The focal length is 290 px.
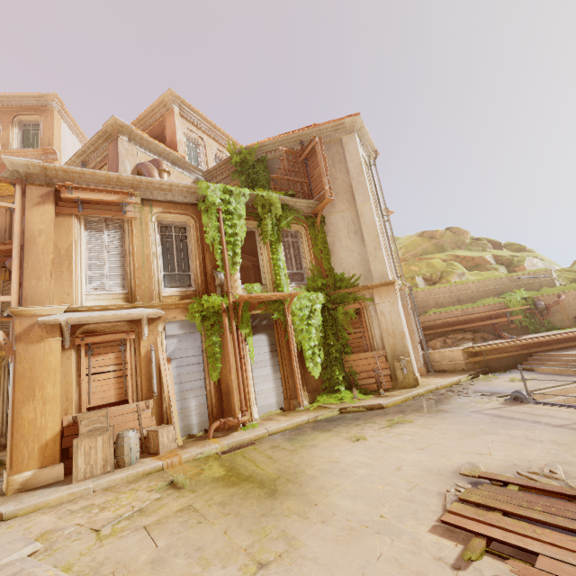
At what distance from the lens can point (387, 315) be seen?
41.2 feet

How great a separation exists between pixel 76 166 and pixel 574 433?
66.8 feet

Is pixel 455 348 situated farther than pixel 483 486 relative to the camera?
Yes

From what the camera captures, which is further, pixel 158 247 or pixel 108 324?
pixel 158 247

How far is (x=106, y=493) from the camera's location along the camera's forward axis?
6.45m

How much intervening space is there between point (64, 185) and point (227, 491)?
388 inches

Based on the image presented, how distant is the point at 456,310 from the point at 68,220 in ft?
60.9

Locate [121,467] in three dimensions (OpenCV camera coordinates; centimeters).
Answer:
(-434, 470, 753)

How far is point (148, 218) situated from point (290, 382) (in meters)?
8.16

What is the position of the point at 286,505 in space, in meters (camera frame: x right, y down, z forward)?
(-0.02, 3.61, 4.79)

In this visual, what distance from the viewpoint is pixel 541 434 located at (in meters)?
5.91

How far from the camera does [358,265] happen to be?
530 inches

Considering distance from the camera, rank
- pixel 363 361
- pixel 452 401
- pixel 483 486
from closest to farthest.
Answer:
pixel 483 486 < pixel 452 401 < pixel 363 361

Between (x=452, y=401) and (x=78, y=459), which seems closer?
(x=78, y=459)

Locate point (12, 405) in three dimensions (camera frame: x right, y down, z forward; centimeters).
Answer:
(-705, 300, 736)

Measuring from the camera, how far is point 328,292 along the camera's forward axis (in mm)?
13172

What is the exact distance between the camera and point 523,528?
3.28m

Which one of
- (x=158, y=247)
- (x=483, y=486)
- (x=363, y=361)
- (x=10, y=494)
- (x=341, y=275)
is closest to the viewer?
(x=483, y=486)

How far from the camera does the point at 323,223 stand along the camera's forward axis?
14.1m

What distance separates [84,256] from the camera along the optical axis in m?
9.41

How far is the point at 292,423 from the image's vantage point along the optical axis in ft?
30.5

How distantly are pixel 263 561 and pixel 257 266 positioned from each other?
16132 millimetres

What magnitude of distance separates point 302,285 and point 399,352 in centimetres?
500
